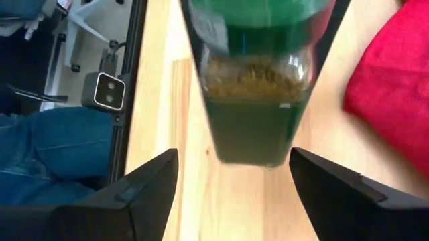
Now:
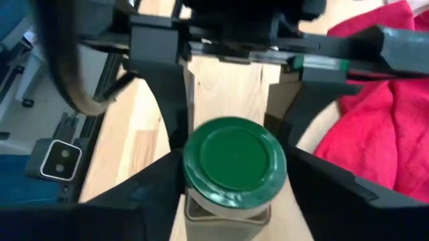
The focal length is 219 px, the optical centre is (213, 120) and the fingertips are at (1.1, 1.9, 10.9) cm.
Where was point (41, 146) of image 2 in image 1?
[90, 79]
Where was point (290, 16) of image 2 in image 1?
out of view
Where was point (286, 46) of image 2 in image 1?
out of view
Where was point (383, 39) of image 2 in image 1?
out of view
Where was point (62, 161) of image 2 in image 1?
[110, 92]
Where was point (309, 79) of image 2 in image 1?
out of view
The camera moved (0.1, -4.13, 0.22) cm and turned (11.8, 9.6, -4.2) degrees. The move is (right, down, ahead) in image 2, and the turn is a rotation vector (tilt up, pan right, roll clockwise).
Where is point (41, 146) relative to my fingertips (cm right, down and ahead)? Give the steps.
In image 1: (90, 79)
Lens distortion: small
With the camera's turn undone = (90, 79) rotated by (-11.8, -9.6, 4.2) degrees = (42, 111)
Parallax in y = 111 − 146 = -35 px
Pixels from centre = 111 − 120 = -9 px
Depth = (focal length × move down − pixels from centre × move ahead) ÷ parallax = (219 × (-4.13) − (-9) × 0.22) ÷ (-35) = (-904.47 − (-1.98)) ÷ (-35) = -902.49 ÷ (-35) = 25.8 cm
Right of the camera ≈ -20.6 cm
Down from the camera ≈ 3.2 cm
From the fingertips = (right, down, depth) − fingertips = (-20.6, 3.2, 25.8) − (1.1, 1.9, 10.9) = (-21.7, 1.3, 14.9) cm
Between the fingers? no
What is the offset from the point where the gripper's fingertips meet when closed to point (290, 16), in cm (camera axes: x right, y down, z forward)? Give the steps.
In image 1: out of view, so can't triangulate
Depth ≈ 9.3 cm
Right of the camera = (x − centre x) × depth ÷ focal length = (290 − 213) × 9.3 ÷ 219 = 3.3 cm
Down from the camera = (y − centre y) × depth ÷ focal length = (16 − 120) × 9.3 ÷ 219 = -4.4 cm
From the fingertips = (right, down, depth) − fingertips = (3.3, -4.4, 9.3) − (1.1, 1.9, 10.9) = (2.2, -6.3, -1.6) cm
Between the fingers? no
